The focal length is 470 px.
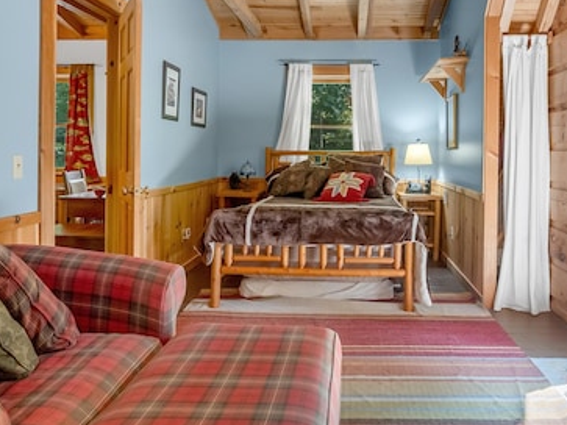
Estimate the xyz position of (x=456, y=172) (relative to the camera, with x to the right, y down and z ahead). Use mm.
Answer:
(1729, -398, 4452)

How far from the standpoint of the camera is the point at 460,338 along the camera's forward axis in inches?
116

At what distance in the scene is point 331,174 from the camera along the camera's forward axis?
4783 mm

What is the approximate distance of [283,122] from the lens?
582 cm

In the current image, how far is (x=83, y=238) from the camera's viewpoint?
455cm

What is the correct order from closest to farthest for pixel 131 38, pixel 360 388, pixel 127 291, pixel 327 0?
1. pixel 127 291
2. pixel 360 388
3. pixel 131 38
4. pixel 327 0

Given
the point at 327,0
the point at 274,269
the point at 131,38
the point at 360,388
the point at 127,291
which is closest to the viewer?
the point at 127,291

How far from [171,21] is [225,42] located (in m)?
1.67

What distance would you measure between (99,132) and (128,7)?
311 centimetres

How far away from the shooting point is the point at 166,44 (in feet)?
13.8

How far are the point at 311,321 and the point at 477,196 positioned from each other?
1.63 metres

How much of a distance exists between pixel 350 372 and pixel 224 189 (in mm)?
3579

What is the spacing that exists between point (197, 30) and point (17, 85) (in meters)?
2.97

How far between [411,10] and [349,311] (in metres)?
3.74

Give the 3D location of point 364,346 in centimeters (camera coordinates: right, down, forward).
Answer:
(51, 79, 289)

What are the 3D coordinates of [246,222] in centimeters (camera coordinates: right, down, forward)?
(-26, 6, 361)

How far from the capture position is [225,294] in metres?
4.03

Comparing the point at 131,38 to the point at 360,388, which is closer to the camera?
the point at 360,388

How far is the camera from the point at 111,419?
1351 mm

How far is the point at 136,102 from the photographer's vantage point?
3.10 meters

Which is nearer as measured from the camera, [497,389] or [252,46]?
[497,389]

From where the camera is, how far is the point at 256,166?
6026 millimetres

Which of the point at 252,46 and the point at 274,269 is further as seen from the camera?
the point at 252,46
